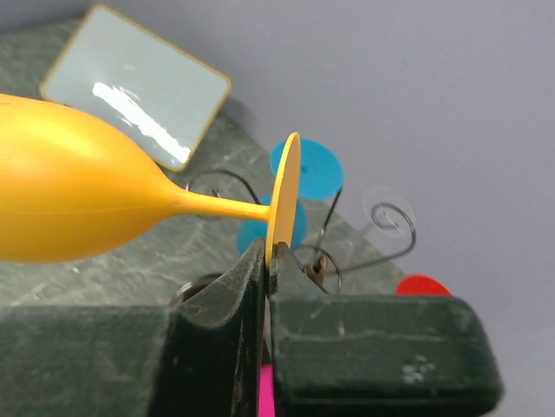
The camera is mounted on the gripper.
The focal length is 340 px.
Question: Let me know the depth of the spot at pixel (473, 16). In centimeters, please. Format: JSON
Answer: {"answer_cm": 42.4}

Question: please estimate depth for the spot at pixel (42, 23)
In centimeters, please. Format: JSON
Answer: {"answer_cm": 77.5}

Question: Distance of the spot at pixel (5, 294) from camera < 80 cm? Format: JSON
Answer: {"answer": true}

